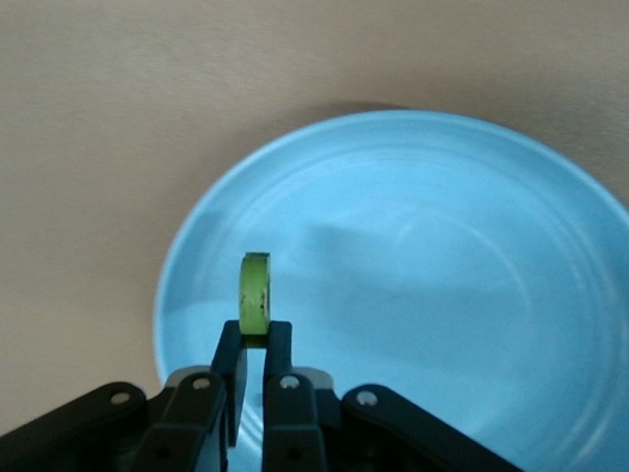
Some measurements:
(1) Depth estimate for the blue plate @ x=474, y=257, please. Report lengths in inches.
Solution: 7.5 in.
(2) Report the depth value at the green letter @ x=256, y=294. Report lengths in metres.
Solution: 0.148 m.
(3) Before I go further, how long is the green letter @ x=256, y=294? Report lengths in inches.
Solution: 1.1 in.
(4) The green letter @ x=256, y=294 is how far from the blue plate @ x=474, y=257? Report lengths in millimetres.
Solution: 97 mm.
